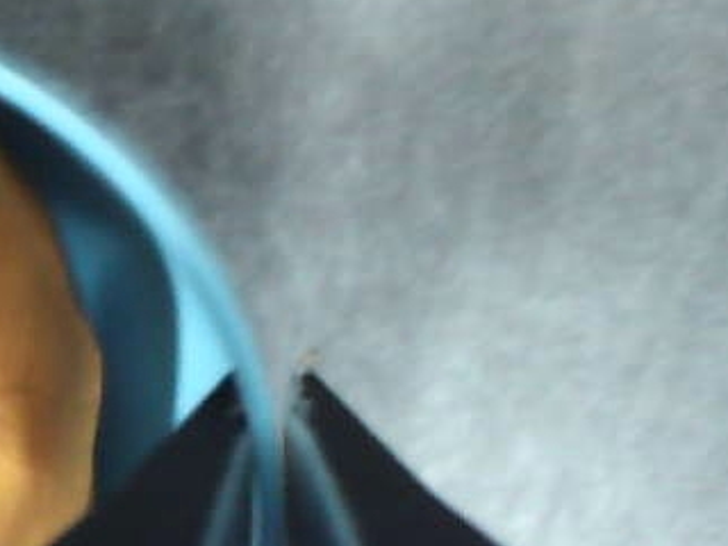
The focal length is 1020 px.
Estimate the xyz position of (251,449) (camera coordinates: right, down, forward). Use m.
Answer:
(-0.012, 0.019, 0.114)

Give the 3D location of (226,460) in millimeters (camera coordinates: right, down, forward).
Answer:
(-14, 19, 104)

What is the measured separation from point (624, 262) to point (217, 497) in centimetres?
9.0

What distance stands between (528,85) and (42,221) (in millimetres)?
77

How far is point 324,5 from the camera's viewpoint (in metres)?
0.162

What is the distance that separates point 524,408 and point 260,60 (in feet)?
0.231

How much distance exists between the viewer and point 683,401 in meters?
0.167

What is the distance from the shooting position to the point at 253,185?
0.167 m

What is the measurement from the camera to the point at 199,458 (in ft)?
0.340

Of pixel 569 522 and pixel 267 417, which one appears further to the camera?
pixel 569 522

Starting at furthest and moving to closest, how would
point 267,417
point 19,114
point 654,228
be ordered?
point 654,228
point 19,114
point 267,417

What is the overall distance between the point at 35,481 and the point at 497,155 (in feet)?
0.277

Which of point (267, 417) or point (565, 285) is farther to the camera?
point (565, 285)

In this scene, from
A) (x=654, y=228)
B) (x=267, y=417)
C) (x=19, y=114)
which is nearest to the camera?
(x=267, y=417)

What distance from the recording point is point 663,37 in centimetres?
15.9

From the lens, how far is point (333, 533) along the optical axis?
0.094 metres

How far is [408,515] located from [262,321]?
0.079m

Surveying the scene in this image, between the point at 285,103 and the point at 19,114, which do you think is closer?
the point at 19,114

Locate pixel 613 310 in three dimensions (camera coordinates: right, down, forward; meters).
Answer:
(0.039, 0.006, 0.166)

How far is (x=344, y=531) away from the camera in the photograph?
0.302ft

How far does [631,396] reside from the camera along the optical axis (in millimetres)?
168

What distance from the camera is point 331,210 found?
16.7 centimetres

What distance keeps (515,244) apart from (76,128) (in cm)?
7.1
